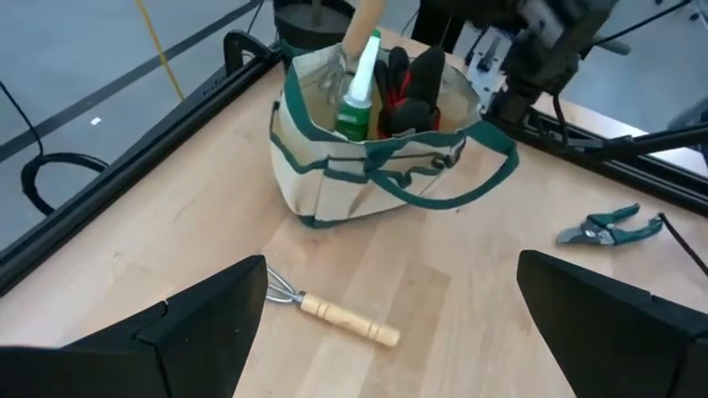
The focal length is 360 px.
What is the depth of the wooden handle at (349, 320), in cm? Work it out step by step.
Actual size ≈ 9.2 cm
Opposite edges: (302, 301), (397, 340)
Size in pixels = √((397 − 302)² + (340 − 301)²) = 103 px
Distance = focal length × actual size ÷ size in pixels = 360 × 9.2 ÷ 103 = 32.2 cm
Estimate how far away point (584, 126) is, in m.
0.605
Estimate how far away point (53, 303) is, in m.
0.294
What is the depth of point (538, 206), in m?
0.474
